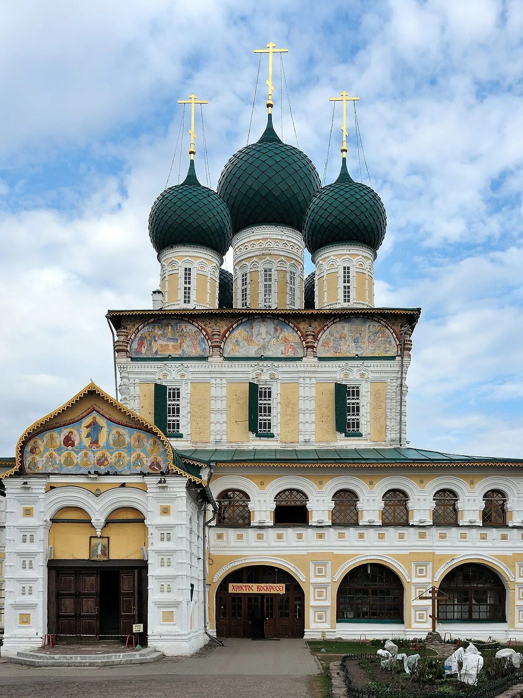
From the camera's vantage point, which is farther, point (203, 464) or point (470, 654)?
point (203, 464)

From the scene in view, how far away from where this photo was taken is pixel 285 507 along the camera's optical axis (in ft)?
75.6

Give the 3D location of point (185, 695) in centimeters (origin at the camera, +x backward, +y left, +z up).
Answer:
(-1323, 120, -546)

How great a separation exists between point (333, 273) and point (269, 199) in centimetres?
390

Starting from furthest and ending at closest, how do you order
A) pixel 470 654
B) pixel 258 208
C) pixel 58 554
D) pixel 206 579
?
pixel 258 208 → pixel 206 579 → pixel 58 554 → pixel 470 654

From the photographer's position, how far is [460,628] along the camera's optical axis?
22.3 metres

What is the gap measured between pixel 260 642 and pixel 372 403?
311 inches

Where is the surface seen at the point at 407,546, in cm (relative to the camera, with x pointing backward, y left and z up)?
(-2252, -392, -529)

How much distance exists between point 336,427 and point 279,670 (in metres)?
9.75

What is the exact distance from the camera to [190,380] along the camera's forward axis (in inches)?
1003

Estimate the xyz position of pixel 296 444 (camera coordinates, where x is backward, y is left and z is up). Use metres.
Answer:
(-24.95, -1.03, -2.83)

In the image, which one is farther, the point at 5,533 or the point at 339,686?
the point at 5,533

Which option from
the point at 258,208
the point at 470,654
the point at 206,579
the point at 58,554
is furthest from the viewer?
the point at 258,208

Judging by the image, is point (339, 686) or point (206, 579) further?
point (206, 579)

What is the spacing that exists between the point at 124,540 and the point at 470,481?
386 inches

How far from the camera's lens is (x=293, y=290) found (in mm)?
28609

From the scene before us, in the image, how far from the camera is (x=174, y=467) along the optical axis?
18344mm

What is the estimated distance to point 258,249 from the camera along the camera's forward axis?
28859 mm

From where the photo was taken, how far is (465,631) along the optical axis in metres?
22.2

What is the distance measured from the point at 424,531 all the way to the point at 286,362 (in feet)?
21.3

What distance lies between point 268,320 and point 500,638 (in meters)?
11.1

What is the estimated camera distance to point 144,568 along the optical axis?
734 inches

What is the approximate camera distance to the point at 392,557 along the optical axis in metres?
22.5
